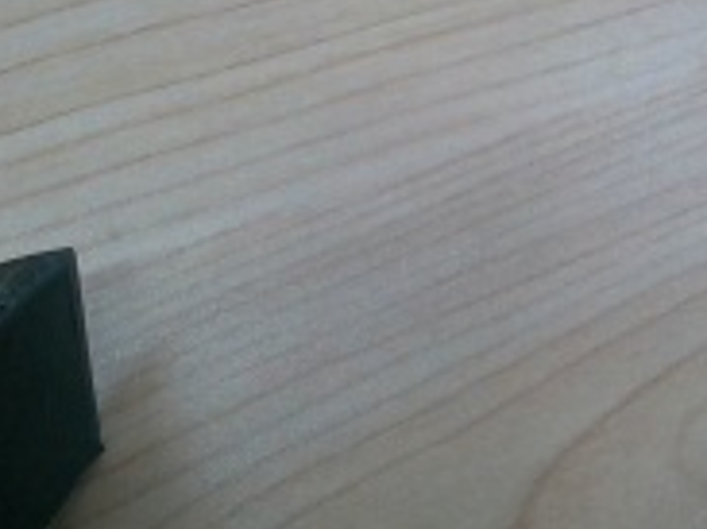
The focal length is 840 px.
Camera distance of the spot at (x=407, y=345)? Roughly is fine. Say it as you would aloud.
=> Ten centimetres
how far away is the spot at (x=311, y=445) from the spot at (x=446, y=121)
Roughly is fine. Say it as you would aloud.
=> Five centimetres
How much distance separates the camera from the spot at (x=446, y=121)? Roughly is fine. Say it as you would aloud.
=> Eleven centimetres
What's the range from the camera to the spot at (x=94, y=164)? Roughly is fine. Say it as you would aloud.
=> Eleven centimetres
